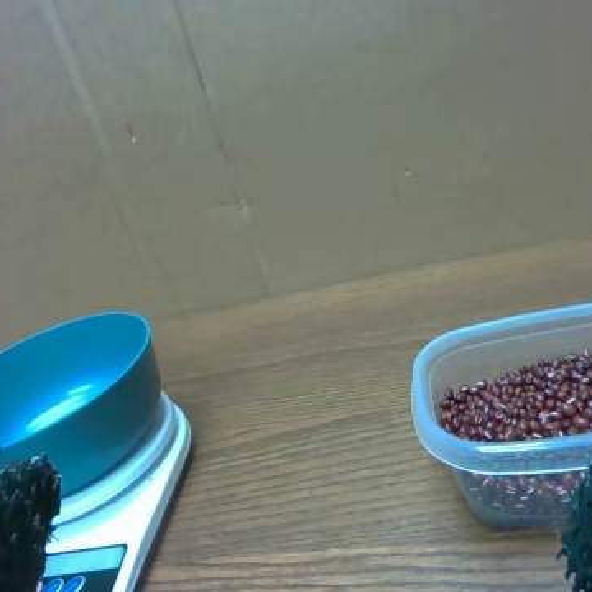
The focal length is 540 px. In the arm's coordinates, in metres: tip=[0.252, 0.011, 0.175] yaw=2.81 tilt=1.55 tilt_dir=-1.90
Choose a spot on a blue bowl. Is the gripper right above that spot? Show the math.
Blue bowl: at (60, 397)
Where the gripper would land: below the picture
Offset right in the picture ~ -0.265 m
Offset up in the picture ~ 0.295 m
Picture right, in the arm's axes = (cos(yaw), sin(yaw)) = (cos(2.81), sin(2.81)) = (-0.946, 0.326)
Picture up, in the arm's axes = (-sin(yaw), cos(yaw)) = (-0.326, -0.946)
Move = offset right * picture right + offset up * picture up = -0.265 * (-0.946, 0.326) + 0.295 * (-0.326, -0.946) = (0.155, -0.365) m
Goal = tip + move = (0.252, 0.011) + (0.155, -0.365) = (0.407, -0.354) m
Distance to move = sqrt(0.155**2 + (-0.365)**2) = 0.397 m
Lined up (within 0.02 m)? 0.397 >= 0.02, so no
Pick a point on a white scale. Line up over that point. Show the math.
White scale: at (112, 517)
Where the gripper would land: below the picture
Offset right in the picture ~ -0.185 m
Offset up in the picture ~ 0.178 m
Picture right, in the arm's axes = (cos(yaw), sin(yaw)) = (cos(2.81), sin(2.81)) = (-0.946, 0.326)
Picture up, in the arm's axes = (-sin(yaw), cos(yaw)) = (-0.326, -0.946)
Move = offset right * picture right + offset up * picture up = -0.185 * (-0.946, 0.326) + 0.178 * (-0.326, -0.946) = (0.117, -0.229) m
Goal = tip + move = (0.252, 0.011) + (0.117, -0.229) = (0.369, -0.218) m
Distance to move = sqrt(0.117**2 + (-0.229)**2) = 0.257 m
Lined up before moving (within 0.02 m)? 0.257 >= 0.02, so no
